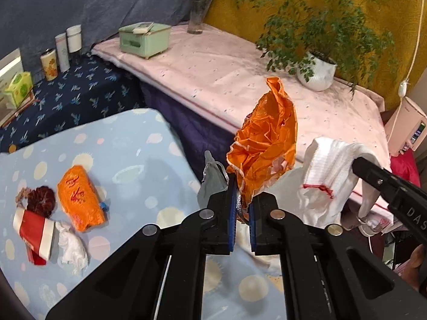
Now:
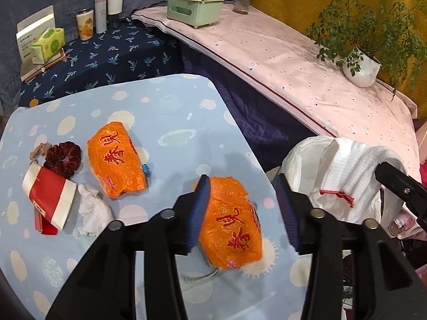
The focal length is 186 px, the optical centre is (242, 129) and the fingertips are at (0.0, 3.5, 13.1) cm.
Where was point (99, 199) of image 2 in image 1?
[72, 233]
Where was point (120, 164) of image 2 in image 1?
[82, 203]
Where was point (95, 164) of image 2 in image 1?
[65, 204]
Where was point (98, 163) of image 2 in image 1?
[67, 203]
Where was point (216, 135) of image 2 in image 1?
[161, 168]
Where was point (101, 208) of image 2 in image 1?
[73, 240]
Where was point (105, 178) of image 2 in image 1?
[74, 215]
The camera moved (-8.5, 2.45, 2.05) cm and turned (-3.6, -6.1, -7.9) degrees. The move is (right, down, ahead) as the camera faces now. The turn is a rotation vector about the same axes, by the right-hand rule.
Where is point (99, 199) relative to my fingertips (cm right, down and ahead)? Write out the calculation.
Match in image 1: (72, 233)
Lens distortion: too large to triangulate
Depth ≈ 18.1 cm
Right of the camera ≈ -19.1 cm
Down from the camera ≈ 9.4 cm
From the fingertips = (right, down, depth) − fingertips = (-19.1, 9.4, 18.1) − (0.0, 3.5, 13.1) = (-19.1, 5.9, 5.0) cm
If I closed now, would that point be between the fingertips? no
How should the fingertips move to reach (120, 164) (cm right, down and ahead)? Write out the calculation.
Match in image 1: (82, 203)
Lens distortion: too large to triangulate
Depth ≈ 21.8 cm
Right of the camera ≈ -17.2 cm
Down from the camera ≈ 4.9 cm
From the fingertips = (right, down, depth) − fingertips = (-17.2, 4.9, 21.8) − (0.0, 3.5, 13.1) = (-17.2, 1.4, 8.7) cm
If I closed now, would that point be between the fingertips? no
